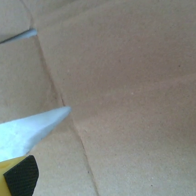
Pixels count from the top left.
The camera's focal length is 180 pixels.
Measured against the claw, the cardboard at (150,78) lies right.
The forward distance from the fingertips along the gripper's pointing direction to the cardboard at (150,78) is 2.1 cm.
In the wrist view, the vertical jog that puts the tool tip in line with the cardboard at (150,78) is 4.0 cm up.
